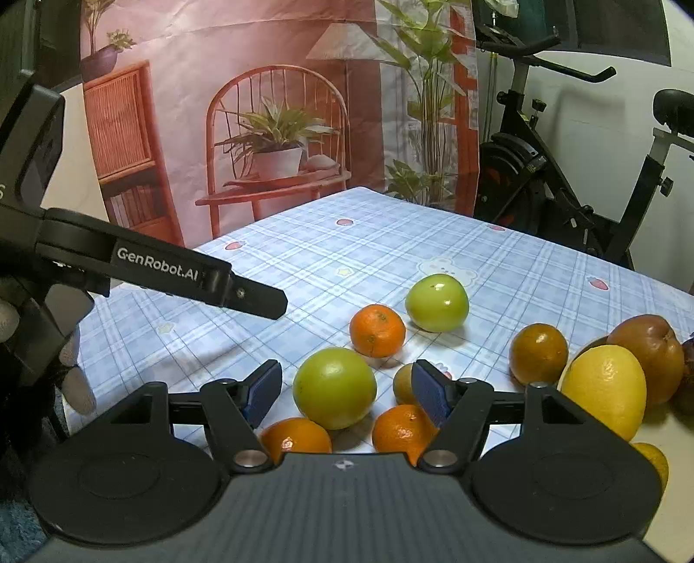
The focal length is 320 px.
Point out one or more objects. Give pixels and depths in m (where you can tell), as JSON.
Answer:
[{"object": "orange mandarin", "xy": [378, 330], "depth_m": 0.211}, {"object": "small yellowish fruit", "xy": [403, 383]}, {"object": "brown apple-like fruit", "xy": [648, 353]}, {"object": "brownish-orange persimmon", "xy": [538, 353], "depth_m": 0.171}, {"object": "large lemon", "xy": [604, 390], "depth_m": 0.117}]

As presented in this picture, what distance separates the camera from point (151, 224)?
2.544 ft

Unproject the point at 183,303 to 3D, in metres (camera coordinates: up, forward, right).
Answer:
(-0.018, 0.302, -0.165)

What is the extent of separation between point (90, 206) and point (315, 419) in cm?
92.6

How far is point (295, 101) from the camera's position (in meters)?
0.769

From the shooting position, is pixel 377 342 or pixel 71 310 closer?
pixel 71 310

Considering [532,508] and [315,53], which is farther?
[315,53]

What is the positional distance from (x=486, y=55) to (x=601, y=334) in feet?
4.942

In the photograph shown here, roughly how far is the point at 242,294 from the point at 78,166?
0.872 metres

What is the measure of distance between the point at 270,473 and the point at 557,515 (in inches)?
2.04

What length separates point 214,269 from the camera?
0.126 m

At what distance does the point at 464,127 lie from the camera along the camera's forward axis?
37.86 inches

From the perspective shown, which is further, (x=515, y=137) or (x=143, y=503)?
(x=515, y=137)

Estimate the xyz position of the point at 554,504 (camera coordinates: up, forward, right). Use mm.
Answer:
(-37, 36, 35)

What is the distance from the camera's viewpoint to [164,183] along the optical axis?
74.3 cm

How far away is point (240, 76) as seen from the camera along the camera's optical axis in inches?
26.90

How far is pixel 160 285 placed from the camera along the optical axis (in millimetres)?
114

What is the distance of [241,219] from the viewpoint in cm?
88.6
